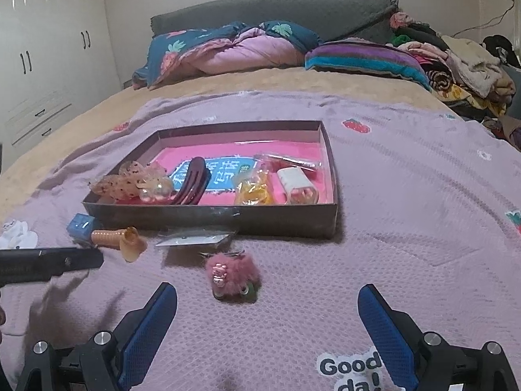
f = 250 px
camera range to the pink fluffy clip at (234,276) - 7.1 inches
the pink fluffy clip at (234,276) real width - 1.6 inches
